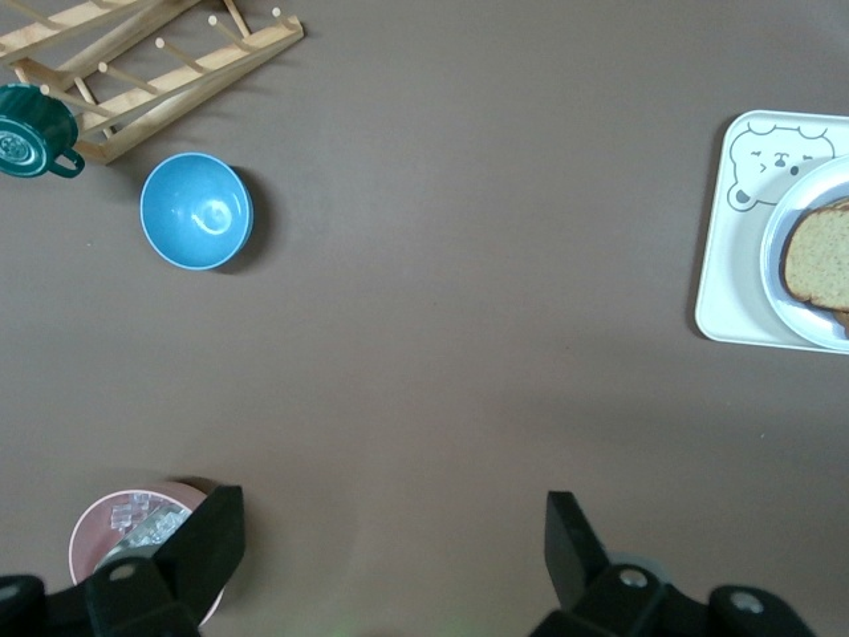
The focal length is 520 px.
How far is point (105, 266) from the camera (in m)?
0.673
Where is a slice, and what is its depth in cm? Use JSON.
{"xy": [817, 246], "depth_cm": 54.5}
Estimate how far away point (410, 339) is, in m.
0.652
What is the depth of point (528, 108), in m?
0.607
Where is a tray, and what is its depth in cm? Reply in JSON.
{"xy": [771, 146], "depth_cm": 58.9}
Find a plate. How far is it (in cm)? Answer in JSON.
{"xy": [824, 185], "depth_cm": 59.0}
